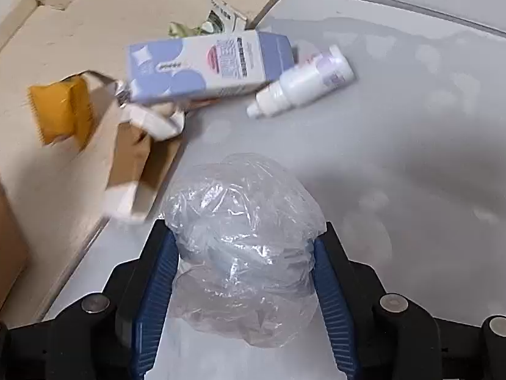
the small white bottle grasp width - 2.5 cm
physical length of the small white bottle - 7.4 cm
